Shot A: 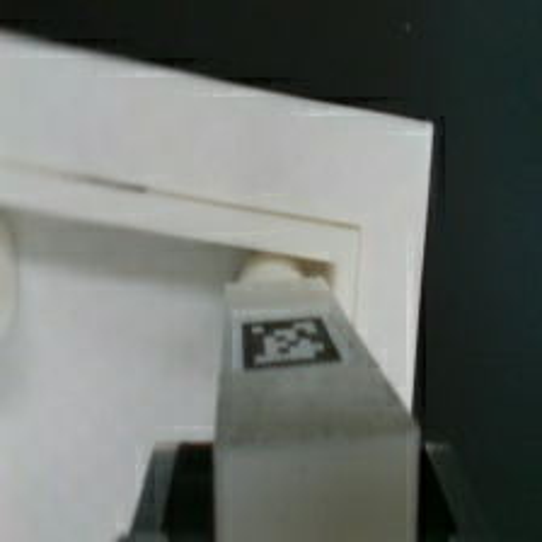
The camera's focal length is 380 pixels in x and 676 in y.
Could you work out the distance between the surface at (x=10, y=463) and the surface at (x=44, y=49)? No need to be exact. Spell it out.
Four inches
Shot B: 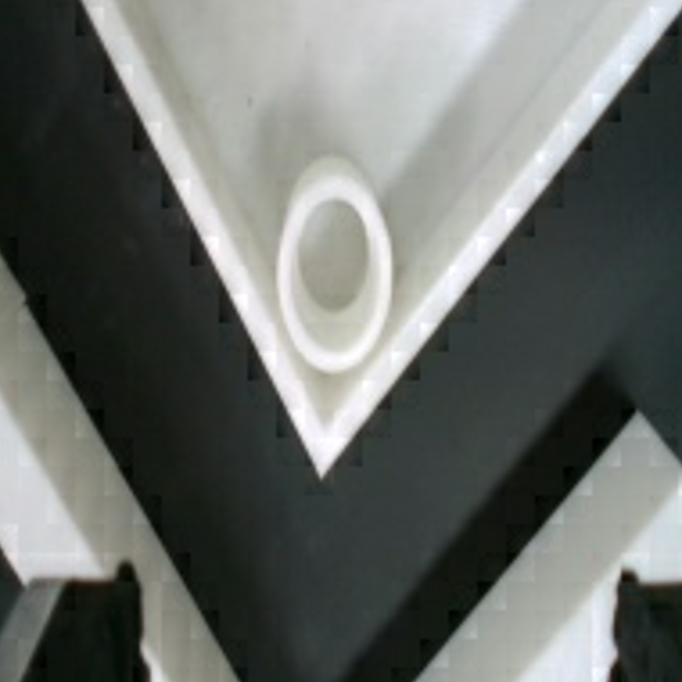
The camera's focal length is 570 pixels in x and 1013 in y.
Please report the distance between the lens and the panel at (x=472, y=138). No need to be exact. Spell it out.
Seven inches
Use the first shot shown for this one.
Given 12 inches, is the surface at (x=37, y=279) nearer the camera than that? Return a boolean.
True
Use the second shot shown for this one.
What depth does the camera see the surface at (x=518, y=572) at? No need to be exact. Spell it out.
Eight inches
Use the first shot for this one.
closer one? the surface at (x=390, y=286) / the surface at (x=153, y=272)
The surface at (x=390, y=286)
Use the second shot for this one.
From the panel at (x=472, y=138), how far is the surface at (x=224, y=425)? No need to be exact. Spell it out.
Four inches
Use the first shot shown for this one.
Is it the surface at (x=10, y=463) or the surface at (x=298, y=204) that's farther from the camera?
The surface at (x=10, y=463)
